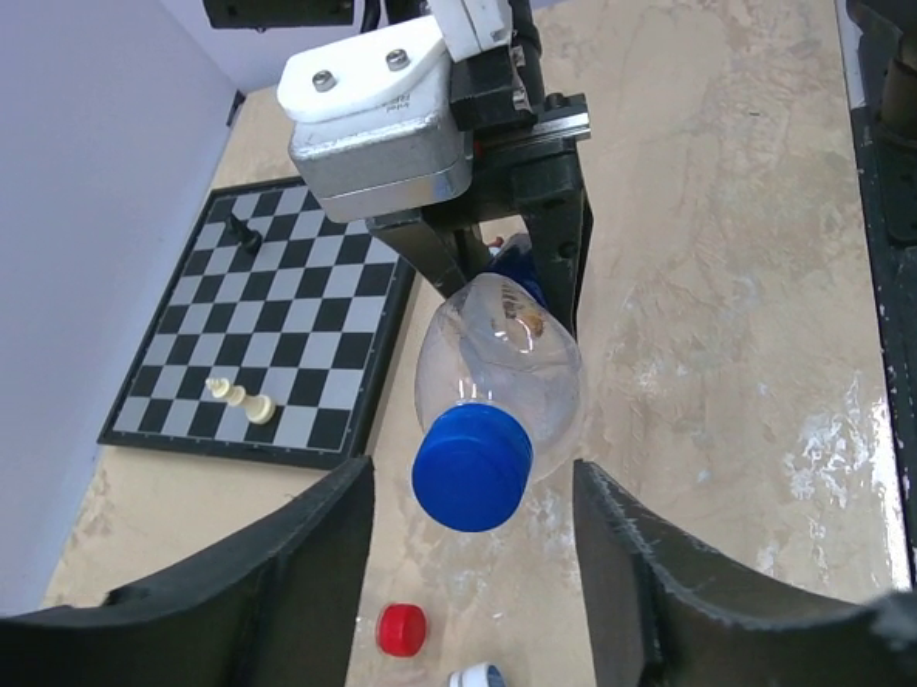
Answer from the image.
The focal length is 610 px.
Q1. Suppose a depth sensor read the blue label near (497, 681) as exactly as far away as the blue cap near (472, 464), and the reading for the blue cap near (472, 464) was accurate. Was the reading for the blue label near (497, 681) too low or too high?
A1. too low

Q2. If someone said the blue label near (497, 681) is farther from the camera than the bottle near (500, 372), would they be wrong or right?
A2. right

